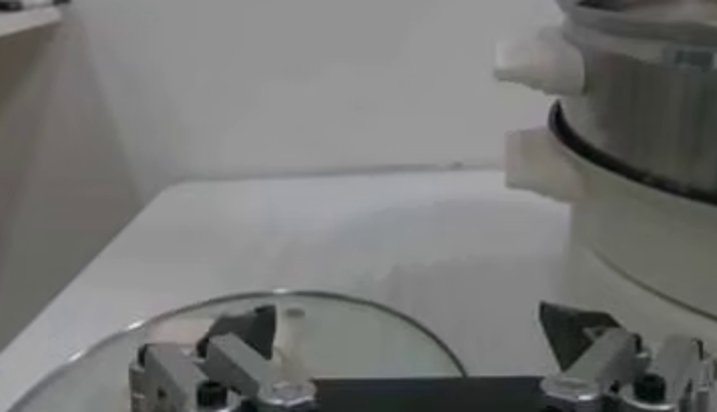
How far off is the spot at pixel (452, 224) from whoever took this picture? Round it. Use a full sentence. The estimated depth of the spot at pixel (452, 224) from the camera is 24 inches.
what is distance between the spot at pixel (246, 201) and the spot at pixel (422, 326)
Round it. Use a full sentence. The 3D distance between the spot at pixel (246, 201) and the spot at pixel (422, 326) comes to 12 inches.
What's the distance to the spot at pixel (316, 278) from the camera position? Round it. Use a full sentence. The spot at pixel (316, 278) is at a depth of 21 inches.
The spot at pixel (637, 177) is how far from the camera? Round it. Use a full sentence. Along the camera's viewing axis, the spot at pixel (637, 177) is 12 inches out.
